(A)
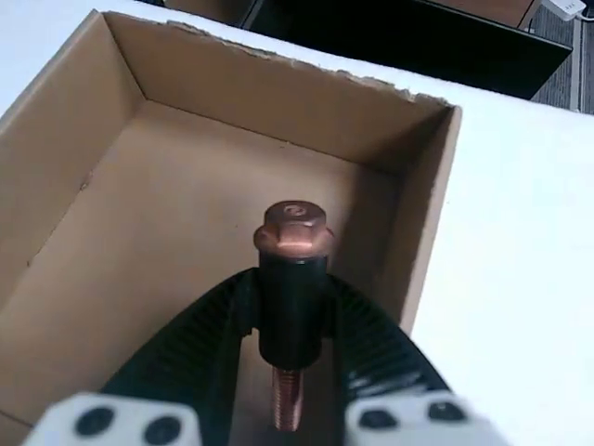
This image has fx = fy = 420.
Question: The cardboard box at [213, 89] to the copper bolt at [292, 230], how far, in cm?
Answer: About 11.8 centimeters

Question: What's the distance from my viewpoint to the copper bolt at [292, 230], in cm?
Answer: About 11.4 centimeters

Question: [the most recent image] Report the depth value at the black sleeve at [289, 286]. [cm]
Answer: About 11.7 centimeters

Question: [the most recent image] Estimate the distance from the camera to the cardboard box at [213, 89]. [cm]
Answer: About 20.2 centimeters

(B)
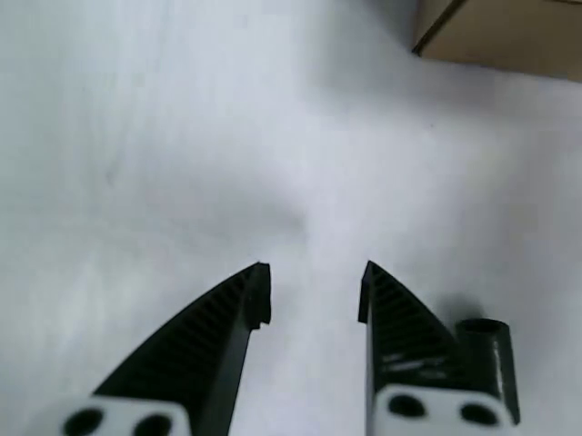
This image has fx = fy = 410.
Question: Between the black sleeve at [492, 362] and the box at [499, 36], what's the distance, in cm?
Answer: About 10.7 centimeters

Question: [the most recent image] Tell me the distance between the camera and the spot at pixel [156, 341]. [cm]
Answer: About 9.6 centimeters

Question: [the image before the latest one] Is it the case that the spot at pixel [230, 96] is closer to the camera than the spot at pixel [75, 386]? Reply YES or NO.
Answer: NO

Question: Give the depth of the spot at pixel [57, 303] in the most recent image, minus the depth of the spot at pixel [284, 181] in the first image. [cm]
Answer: -5.3 centimeters

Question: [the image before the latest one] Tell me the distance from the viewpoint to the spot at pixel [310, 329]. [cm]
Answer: About 12.5 centimeters

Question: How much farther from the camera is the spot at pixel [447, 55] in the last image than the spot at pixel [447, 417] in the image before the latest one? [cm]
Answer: 7.6 centimeters

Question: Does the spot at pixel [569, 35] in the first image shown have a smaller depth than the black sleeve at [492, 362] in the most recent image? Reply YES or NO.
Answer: NO

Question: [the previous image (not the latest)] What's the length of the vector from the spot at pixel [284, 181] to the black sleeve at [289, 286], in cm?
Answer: About 9.7 centimeters

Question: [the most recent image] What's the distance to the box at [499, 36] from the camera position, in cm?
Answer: About 12.9 centimeters

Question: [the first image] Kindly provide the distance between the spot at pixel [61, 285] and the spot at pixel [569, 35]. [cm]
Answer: About 161.2 centimeters

